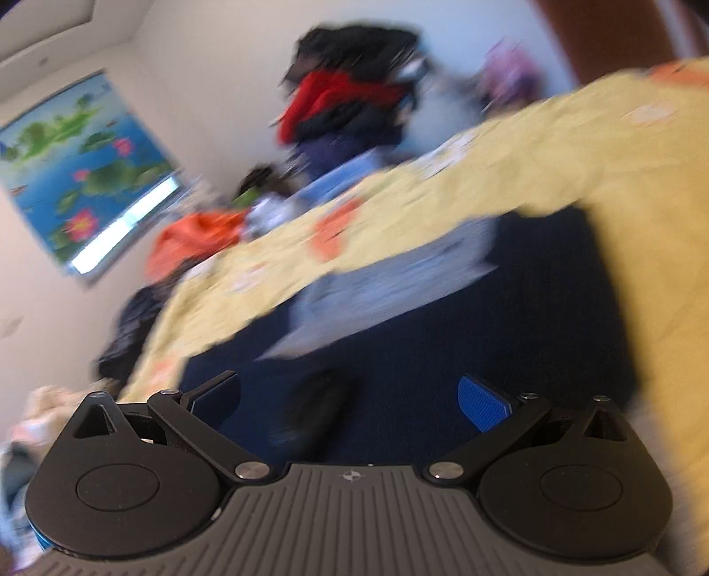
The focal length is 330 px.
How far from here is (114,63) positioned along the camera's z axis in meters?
1.750

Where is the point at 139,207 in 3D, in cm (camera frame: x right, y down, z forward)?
(-148.6, -62.5, 191.9)

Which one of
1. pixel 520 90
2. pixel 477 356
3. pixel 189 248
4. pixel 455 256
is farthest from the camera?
pixel 520 90

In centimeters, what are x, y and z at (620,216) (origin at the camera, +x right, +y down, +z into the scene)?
(17.7, -5.2, 15.7)

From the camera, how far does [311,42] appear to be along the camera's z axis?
1309mm

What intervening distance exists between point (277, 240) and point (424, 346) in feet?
1.429

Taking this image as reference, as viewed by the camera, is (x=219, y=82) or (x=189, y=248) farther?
(x=219, y=82)

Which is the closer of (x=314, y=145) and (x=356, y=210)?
(x=356, y=210)

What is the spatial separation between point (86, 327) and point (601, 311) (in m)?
2.251

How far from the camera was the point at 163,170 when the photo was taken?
82.29 inches

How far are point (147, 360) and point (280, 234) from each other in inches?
14.87

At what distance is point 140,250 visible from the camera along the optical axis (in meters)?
1.891

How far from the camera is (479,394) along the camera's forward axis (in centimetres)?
10.4

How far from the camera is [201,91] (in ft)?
6.968

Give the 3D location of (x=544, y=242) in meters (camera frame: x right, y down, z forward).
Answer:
(0.128, -0.036, 0.188)

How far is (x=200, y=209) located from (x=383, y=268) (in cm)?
204.9

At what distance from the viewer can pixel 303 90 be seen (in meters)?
1.286

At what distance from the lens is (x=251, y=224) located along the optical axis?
0.785m

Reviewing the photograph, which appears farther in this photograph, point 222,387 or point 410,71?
point 410,71

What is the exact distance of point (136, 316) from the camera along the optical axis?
84.7cm

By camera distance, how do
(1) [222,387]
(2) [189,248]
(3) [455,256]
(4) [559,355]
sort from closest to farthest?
(1) [222,387], (4) [559,355], (3) [455,256], (2) [189,248]

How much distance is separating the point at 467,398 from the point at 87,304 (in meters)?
2.218

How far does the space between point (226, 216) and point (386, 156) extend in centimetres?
55.7
